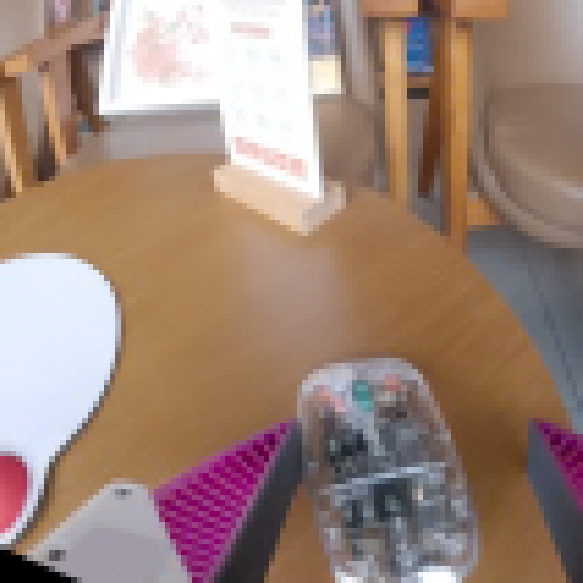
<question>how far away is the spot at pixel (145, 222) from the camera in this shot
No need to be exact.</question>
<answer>About 38 cm.</answer>
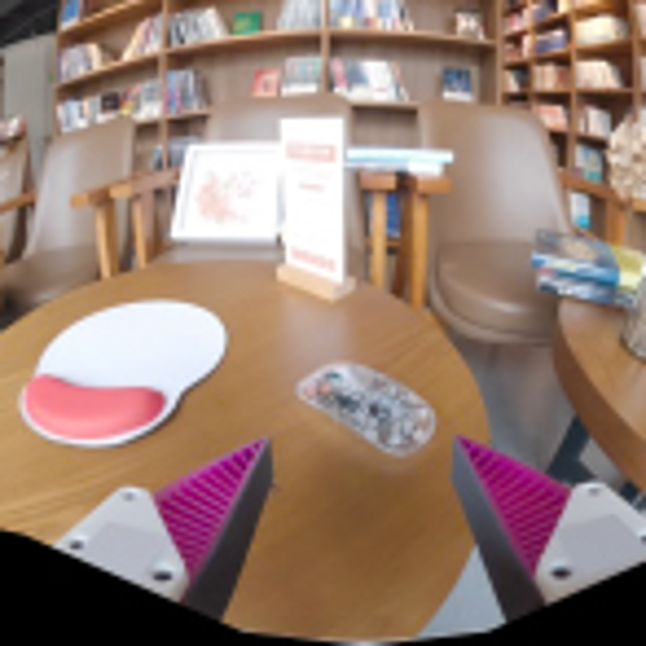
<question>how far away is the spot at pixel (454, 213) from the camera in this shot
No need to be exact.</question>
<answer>About 100 cm.</answer>
